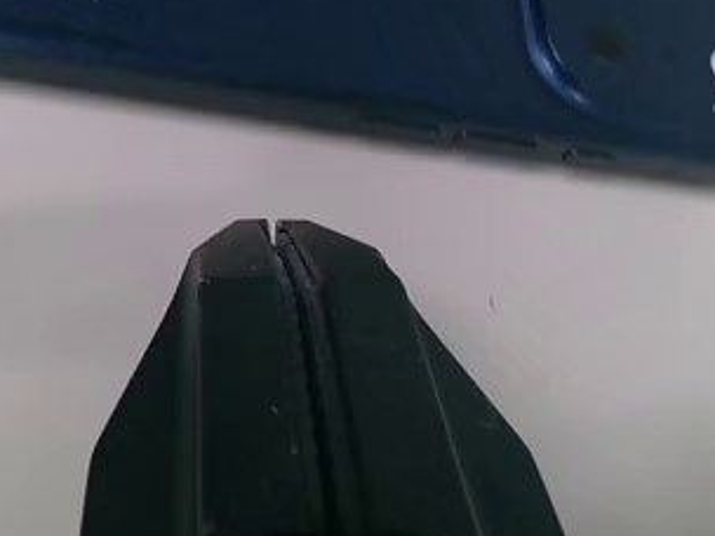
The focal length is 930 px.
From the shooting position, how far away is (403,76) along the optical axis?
0.132 meters

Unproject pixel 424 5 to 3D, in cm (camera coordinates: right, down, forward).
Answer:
(1.0, -4.0, 14.3)

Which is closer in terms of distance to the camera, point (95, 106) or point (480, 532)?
point (480, 532)

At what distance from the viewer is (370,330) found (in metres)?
0.073

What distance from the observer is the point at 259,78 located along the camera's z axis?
12.2 cm

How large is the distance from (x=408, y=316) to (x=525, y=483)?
0.050 ft

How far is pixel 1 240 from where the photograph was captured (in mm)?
109

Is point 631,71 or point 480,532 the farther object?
point 631,71

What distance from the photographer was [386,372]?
0.069 meters

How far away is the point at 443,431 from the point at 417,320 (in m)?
0.012

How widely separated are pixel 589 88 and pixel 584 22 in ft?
0.048

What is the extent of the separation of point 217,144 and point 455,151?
0.123ft

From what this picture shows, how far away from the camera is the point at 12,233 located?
110 mm

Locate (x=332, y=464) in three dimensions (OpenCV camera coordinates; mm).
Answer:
(-2, 13, 62)

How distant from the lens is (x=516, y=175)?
14.6 cm

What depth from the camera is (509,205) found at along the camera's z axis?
5.64 inches

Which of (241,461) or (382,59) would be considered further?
(382,59)

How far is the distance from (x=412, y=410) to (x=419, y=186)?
0.242 feet

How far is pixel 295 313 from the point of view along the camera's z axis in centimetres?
7.4

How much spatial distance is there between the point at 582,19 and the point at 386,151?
40mm

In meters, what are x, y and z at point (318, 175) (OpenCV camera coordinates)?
(-0.006, -0.013, 0.131)
